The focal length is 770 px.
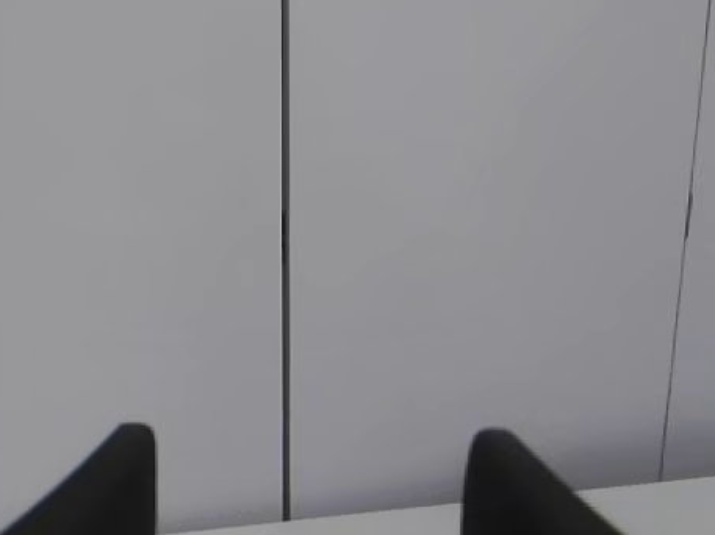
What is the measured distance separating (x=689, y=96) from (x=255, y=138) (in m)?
0.409

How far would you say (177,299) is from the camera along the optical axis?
2.179 ft

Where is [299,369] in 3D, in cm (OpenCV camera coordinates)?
(-5.4, 9.5, 70.8)

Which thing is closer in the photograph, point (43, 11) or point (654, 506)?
point (43, 11)

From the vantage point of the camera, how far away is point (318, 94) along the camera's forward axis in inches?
25.47

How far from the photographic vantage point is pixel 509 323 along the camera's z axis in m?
0.752

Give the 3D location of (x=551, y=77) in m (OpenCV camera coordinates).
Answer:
(0.173, -0.170, 0.701)

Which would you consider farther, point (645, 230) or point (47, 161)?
point (645, 230)

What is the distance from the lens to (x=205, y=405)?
696 millimetres

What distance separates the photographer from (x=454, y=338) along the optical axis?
2.432 ft

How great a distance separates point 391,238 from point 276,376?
165mm

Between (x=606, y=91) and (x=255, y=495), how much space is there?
19.51 inches

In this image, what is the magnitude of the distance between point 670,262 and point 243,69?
0.458m

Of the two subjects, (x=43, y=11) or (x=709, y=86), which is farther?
(x=709, y=86)

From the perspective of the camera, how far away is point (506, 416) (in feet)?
2.550

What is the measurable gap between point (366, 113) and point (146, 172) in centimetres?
19.5

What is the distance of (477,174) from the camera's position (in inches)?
27.78

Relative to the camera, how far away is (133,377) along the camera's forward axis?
672 mm

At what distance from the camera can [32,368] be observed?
64.7cm

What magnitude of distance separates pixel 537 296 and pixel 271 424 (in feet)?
0.926

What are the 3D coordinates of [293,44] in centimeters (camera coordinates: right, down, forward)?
(-5.3, -18.3, 62.8)
